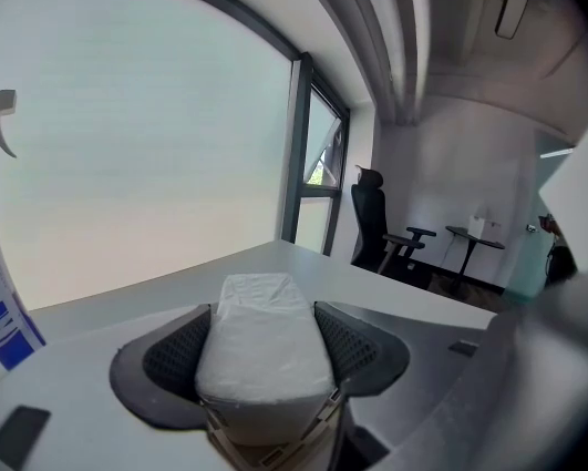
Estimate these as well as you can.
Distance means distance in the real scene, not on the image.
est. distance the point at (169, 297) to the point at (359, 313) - 0.225 m.
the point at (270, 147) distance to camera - 0.811 m.
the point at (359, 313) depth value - 0.074 m.
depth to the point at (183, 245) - 0.556 m.
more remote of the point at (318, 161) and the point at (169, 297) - The point at (318, 161).
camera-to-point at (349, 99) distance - 1.224 m.
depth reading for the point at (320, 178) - 1.703 m.
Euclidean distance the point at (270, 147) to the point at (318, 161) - 0.820 m.
